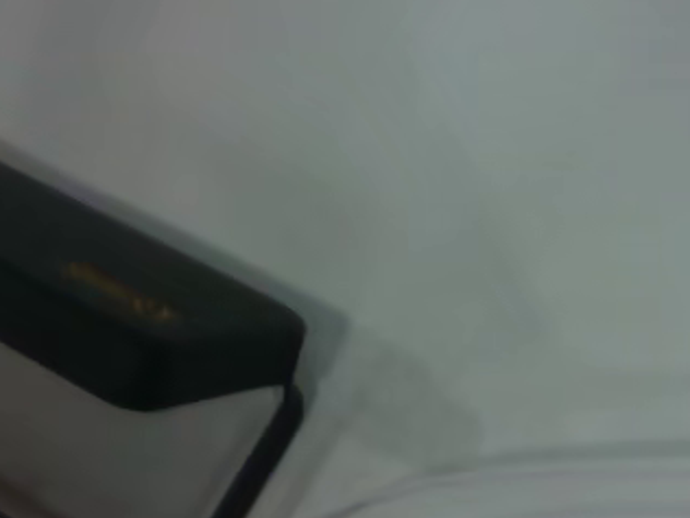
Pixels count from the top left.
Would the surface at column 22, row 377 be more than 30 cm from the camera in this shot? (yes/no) yes
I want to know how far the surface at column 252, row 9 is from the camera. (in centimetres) About 41.2 cm.
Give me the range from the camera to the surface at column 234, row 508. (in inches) That's 13.7 in.
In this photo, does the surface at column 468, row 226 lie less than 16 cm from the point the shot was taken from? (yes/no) no
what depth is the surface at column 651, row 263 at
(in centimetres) About 34.1 cm.
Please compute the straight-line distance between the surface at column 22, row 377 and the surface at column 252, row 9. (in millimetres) They're about 129 mm apart.
